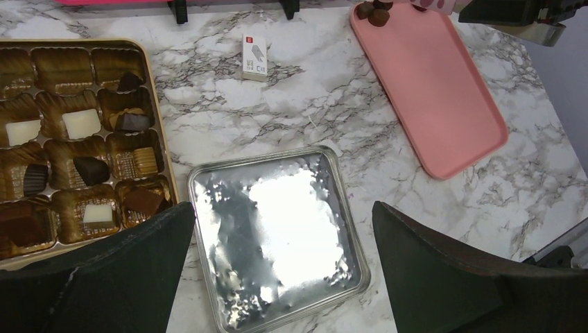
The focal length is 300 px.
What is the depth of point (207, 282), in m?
0.30
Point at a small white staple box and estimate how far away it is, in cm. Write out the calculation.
Position in the image: (254, 41)
Endpoints: (254, 36), (254, 80)
Span in the image = 80 - 36 = 44 px
Actual span ≈ 5.8 cm
Distance = focal length × actual span / span in the image = 300 × 5.8 / 44 = 39.5 cm
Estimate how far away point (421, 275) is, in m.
0.09
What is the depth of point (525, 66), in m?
0.63
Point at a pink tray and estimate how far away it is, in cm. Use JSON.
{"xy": [448, 112], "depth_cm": 49.8}
